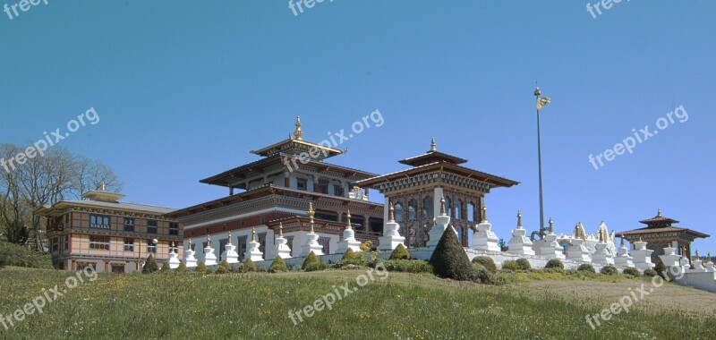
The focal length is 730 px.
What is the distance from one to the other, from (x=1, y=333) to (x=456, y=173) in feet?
108

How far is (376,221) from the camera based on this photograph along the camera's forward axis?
63.7 m

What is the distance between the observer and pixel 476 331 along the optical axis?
54.3ft

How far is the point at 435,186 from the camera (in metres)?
45.3

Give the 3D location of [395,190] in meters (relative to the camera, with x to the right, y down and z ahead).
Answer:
(2.46, 1.33, 48.22)

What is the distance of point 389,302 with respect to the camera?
19547mm

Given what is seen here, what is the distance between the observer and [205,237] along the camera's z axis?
204 ft

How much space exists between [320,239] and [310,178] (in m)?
13.6

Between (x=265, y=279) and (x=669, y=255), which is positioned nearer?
(x=265, y=279)

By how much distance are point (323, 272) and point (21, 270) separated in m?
20.9

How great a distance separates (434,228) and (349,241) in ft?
16.9

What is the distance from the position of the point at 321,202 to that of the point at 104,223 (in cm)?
2666

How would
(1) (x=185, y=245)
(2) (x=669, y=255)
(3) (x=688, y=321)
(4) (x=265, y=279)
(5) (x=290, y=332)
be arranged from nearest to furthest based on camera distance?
(5) (x=290, y=332), (3) (x=688, y=321), (4) (x=265, y=279), (2) (x=669, y=255), (1) (x=185, y=245)

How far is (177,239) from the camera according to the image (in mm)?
79562

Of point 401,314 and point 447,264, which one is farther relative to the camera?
point 447,264

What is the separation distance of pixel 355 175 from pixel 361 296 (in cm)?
4663

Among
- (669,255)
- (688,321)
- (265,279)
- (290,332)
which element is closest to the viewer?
(290,332)

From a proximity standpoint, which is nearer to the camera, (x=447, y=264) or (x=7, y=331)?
(x=7, y=331)

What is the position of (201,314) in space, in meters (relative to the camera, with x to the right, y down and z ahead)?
(-3.89, 3.60, 18.14)

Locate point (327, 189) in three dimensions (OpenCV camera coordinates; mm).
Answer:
(-2775, 1729, 65375)

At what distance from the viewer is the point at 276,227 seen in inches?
2088

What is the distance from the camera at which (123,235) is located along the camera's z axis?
74.0 m

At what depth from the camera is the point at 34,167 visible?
233 feet
